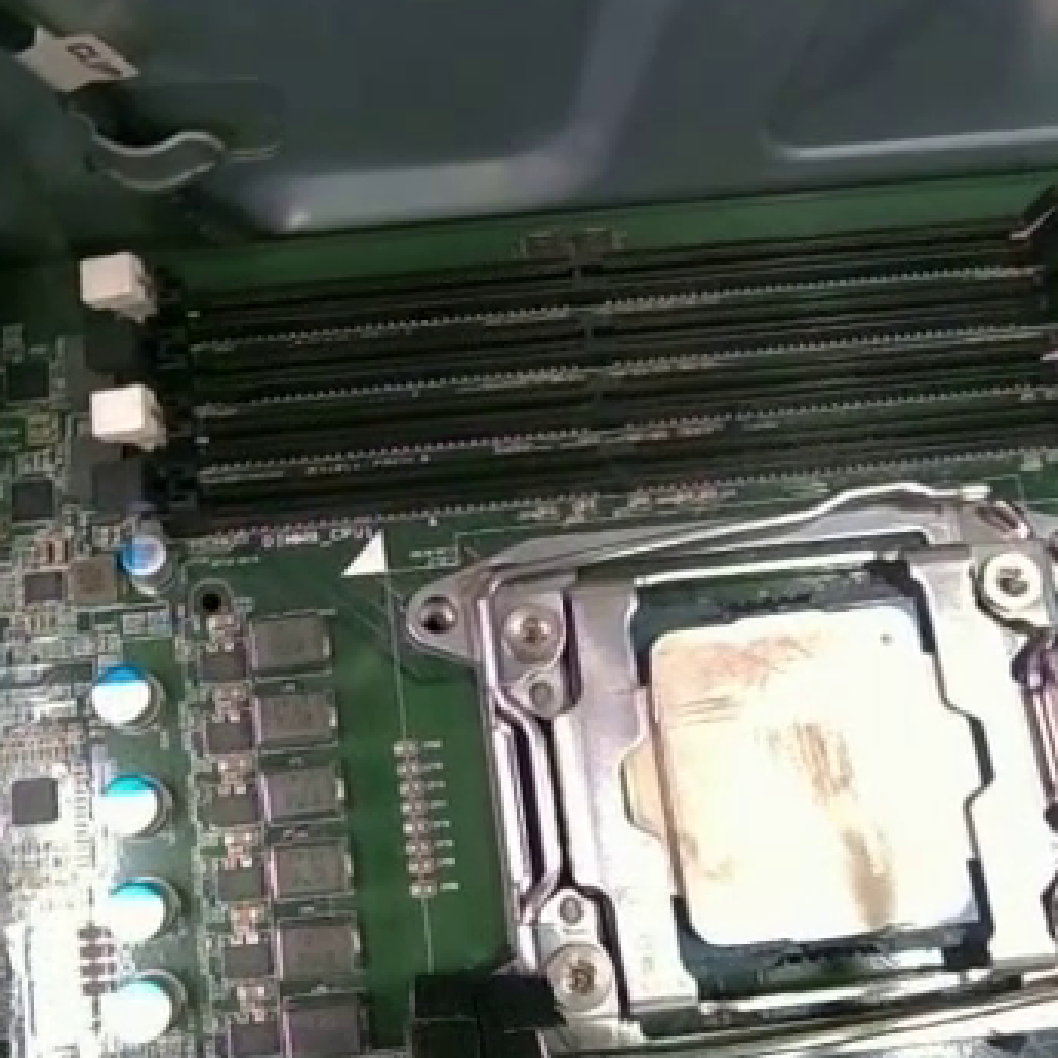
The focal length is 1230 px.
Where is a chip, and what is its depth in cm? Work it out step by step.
Pixel: (287, 644)
Endpoints: (250, 644), (330, 644)
Span in pixels = 330 − 250 = 80 px
Physical span ≈ 1.1 cm
Distance = focal length × physical span / span in pixels = 1230 × 1.1 / 80 = 16.9 cm
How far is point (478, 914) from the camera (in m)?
0.168
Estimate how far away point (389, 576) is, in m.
0.179
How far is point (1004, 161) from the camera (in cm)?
19.4
